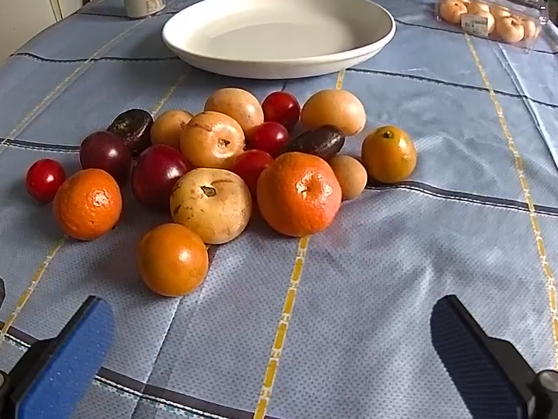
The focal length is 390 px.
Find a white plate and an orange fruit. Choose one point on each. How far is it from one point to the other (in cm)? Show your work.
White plate: at (289, 32), depth ~ 44.0 cm
Orange fruit: at (300, 194), depth ~ 20.9 cm
Offset across the image ~ 19.5 cm
Depth offset = 44.0 - 20.9 = 23.1 cm
Distance = sqrt(offset across the image**2 + depth offset**2) = sqrt(19.5**2 + 23.1**2) = 30.2 cm
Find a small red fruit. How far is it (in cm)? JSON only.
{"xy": [45, 174], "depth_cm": 24.9}
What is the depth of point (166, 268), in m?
0.185
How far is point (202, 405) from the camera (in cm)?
16.0
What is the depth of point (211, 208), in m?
0.208
